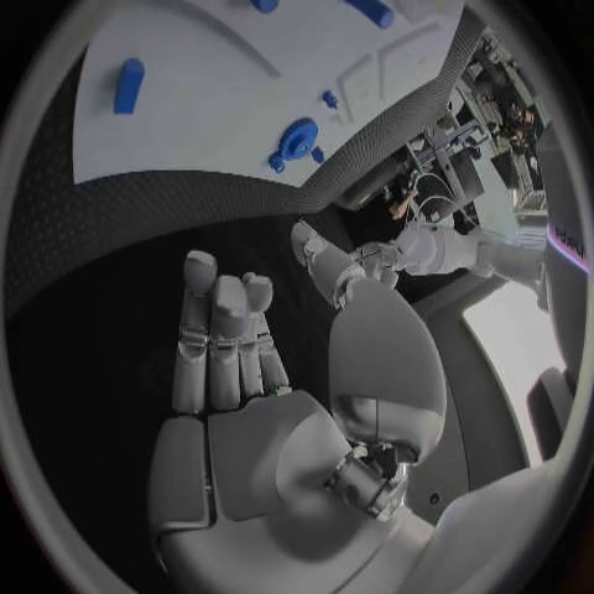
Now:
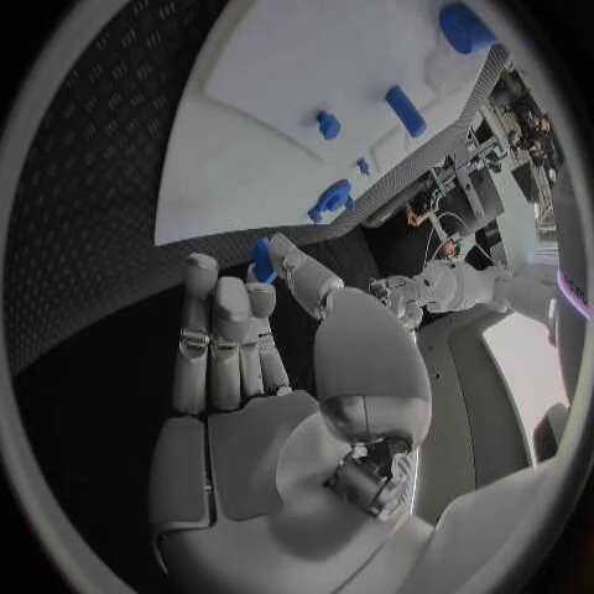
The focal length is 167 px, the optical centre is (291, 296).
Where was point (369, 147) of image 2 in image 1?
[336, 78]
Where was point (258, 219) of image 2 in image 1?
[203, 157]
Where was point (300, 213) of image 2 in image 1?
[260, 160]
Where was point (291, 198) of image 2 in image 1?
[243, 132]
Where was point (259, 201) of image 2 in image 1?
[199, 127]
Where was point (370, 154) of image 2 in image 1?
[338, 87]
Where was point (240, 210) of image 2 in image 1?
[177, 139]
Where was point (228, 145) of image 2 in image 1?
[150, 42]
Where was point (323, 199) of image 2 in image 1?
[284, 140]
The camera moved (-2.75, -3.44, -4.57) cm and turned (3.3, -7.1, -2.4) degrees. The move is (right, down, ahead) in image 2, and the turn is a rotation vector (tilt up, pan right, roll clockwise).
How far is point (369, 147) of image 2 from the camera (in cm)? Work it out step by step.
Same point in image 1: (336, 78)
Lens distortion: too large to triangulate
Depth ≈ 17.6 cm
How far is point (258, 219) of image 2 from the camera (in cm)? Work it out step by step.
Same point in image 1: (203, 157)
Lens distortion: too large to triangulate
Depth ≈ 19.9 cm
